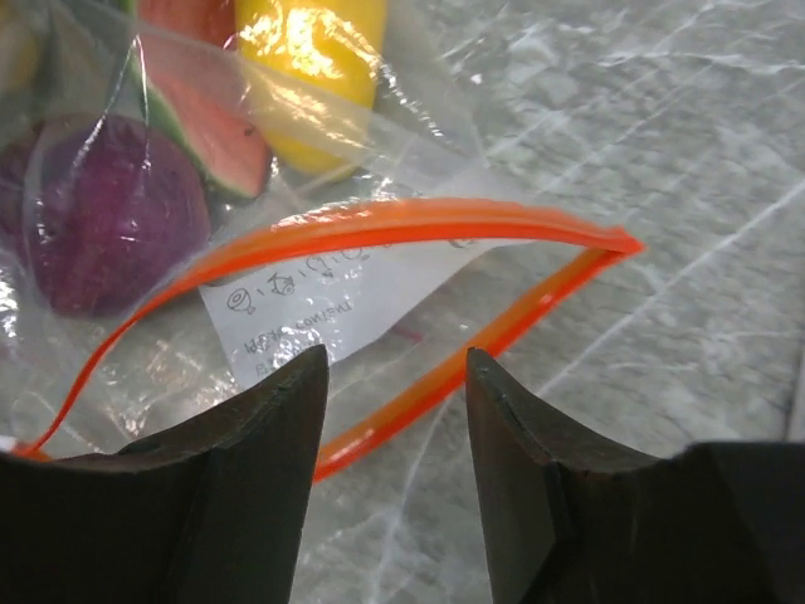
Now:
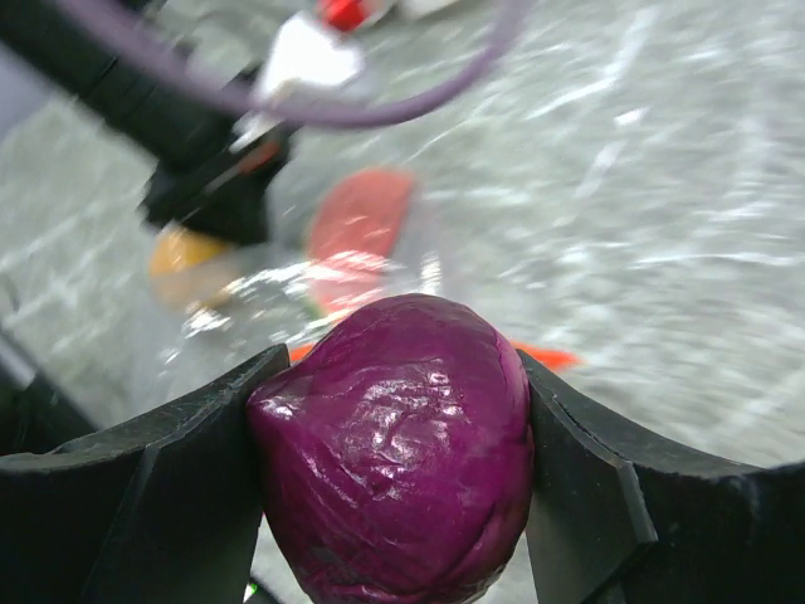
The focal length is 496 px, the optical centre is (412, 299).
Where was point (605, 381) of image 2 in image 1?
[561, 212]
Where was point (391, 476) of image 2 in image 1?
moved
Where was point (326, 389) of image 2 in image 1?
moved
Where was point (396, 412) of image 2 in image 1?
moved
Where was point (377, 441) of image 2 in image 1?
moved
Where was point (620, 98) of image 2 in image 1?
out of view
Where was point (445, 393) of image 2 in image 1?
moved
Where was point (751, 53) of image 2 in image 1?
out of view
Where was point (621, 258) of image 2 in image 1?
[589, 49]
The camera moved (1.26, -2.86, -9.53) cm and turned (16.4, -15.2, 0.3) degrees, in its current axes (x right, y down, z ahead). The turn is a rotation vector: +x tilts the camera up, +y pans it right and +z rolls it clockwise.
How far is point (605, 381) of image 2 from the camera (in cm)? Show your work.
Match in image 1: (561, 212)
Lens distortion: small
Without the rotation = (561, 212) rotated by (-16.4, 15.2, -0.3) degrees = (719, 353)
Parallax in x = 719 - 605 = 114 px
Pixels from centre = 719 - 412 = 307 px
Depth = (focal length * move right - pixels from centre * move ahead) / parallax = (496 * 1.26 - 307 * (-9.53)) / 114 = (624.96 - (-2925.71)) / 114 = 3550.67 / 114 = 31.1 cm
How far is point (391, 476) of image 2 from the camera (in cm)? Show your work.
Match in image 1: it moved, so can't triangulate
Estimated depth ≈ 9.3 cm
